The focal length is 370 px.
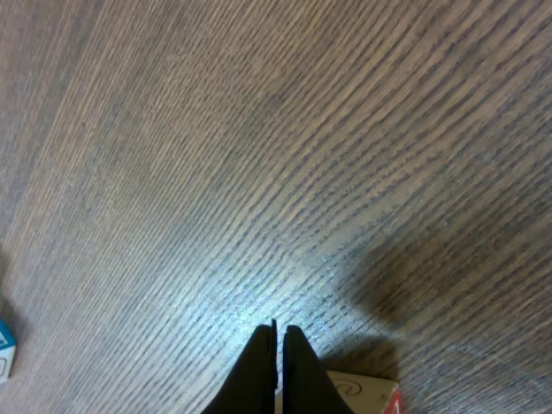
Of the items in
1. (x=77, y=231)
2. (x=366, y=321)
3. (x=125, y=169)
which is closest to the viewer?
(x=366, y=321)

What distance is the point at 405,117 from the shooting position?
100 millimetres

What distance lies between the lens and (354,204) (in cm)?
10.9

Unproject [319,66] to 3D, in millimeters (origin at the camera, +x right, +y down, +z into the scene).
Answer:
(13, -42, 112)

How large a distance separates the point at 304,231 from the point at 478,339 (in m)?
0.06

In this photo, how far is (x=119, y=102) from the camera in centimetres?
16.0

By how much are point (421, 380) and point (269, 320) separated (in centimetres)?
5.0

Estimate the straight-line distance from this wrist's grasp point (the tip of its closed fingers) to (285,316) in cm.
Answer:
3.0

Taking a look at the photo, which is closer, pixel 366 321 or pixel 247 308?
pixel 366 321

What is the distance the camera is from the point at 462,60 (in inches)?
3.63

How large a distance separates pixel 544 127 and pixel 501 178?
0.047 feet

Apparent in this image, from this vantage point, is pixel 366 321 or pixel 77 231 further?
pixel 77 231

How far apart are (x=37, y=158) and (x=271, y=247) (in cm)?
14.9

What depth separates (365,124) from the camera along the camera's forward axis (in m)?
0.11

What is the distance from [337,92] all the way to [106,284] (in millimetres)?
135

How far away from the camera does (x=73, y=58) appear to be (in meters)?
0.17

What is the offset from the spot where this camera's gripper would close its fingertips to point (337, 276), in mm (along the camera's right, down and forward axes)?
(18, -13, 19)

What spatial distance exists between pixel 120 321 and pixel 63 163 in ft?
0.27

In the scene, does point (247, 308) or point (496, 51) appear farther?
point (247, 308)

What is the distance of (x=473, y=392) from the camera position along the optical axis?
9.7 centimetres

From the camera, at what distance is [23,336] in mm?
218

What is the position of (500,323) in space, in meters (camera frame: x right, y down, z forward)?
(0.056, 0.029, 0.092)

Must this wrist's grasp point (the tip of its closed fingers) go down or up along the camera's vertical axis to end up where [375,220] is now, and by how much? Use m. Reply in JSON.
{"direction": "up", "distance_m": 0.031}

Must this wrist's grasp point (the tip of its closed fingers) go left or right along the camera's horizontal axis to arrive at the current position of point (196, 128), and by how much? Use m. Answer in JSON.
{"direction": "left", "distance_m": 0.030}

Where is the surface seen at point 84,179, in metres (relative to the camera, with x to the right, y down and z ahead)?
(-0.090, -0.013, 0.176)

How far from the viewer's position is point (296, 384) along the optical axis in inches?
2.50

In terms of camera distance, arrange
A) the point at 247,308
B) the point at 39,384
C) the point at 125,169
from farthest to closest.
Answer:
the point at 39,384 > the point at 125,169 > the point at 247,308
